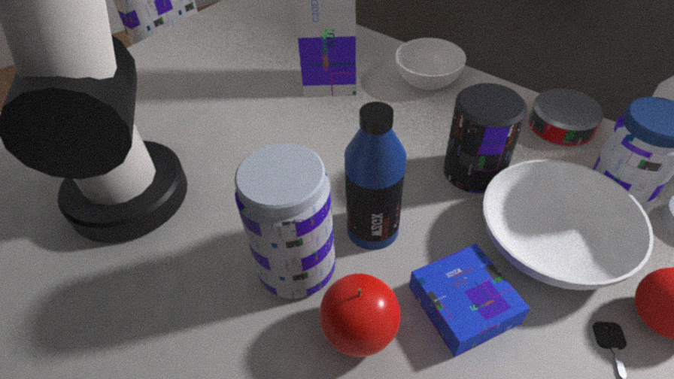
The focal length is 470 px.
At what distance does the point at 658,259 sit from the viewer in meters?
0.488

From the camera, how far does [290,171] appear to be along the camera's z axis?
1.288 ft

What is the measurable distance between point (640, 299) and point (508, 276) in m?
0.114

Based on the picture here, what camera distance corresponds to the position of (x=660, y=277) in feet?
1.367

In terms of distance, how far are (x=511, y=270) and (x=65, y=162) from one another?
45.4 cm

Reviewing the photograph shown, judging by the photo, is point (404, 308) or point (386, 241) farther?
point (386, 241)

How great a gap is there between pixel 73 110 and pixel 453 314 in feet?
1.247

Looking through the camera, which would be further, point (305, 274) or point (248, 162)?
point (305, 274)

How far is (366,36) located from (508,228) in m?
0.443

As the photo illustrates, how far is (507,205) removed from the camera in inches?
20.74

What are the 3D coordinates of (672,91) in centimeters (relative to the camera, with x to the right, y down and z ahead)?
(35.2, -10.3, 49.1)

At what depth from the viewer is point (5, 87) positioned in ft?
7.629

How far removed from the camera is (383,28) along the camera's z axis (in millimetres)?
1219

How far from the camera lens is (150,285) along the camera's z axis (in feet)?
1.607

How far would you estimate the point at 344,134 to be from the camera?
637 millimetres

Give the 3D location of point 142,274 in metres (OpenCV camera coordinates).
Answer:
(-0.207, 0.091, 0.499)

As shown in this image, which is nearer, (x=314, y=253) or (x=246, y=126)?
(x=314, y=253)
